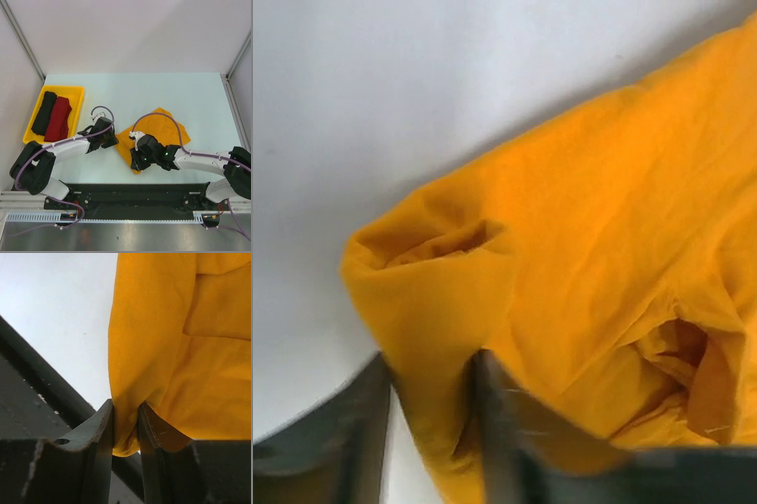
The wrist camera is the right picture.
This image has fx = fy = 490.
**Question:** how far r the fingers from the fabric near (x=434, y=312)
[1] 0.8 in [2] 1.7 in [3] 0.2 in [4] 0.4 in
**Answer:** 1

